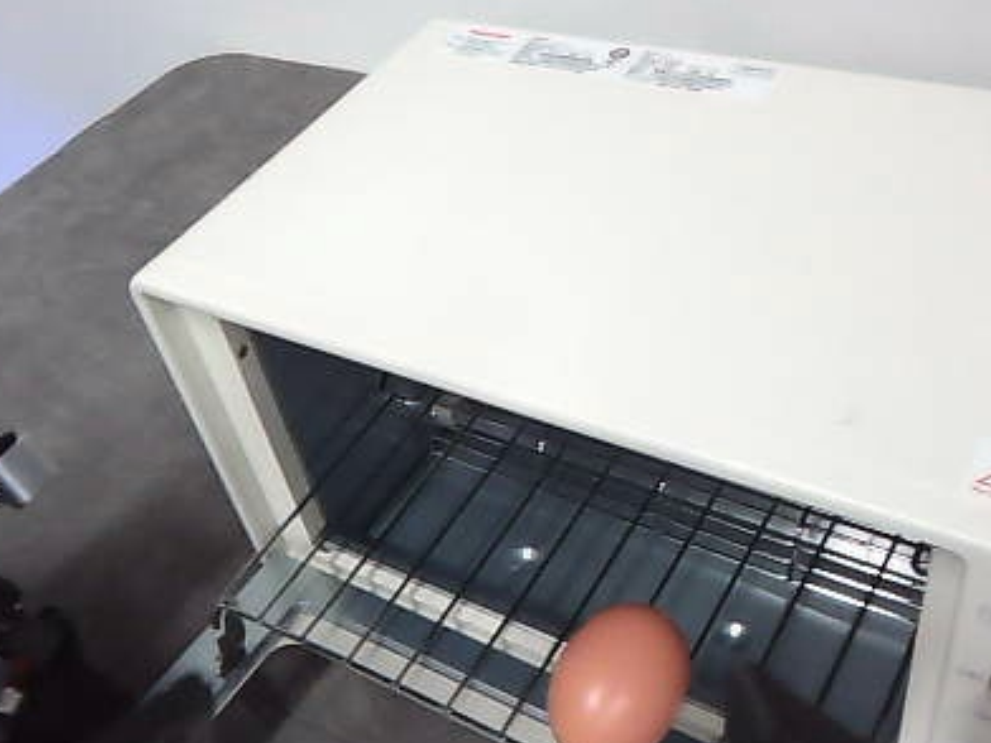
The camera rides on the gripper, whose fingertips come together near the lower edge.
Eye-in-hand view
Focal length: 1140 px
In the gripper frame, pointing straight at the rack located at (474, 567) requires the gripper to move down.
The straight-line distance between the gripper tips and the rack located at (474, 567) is 0.404 m.
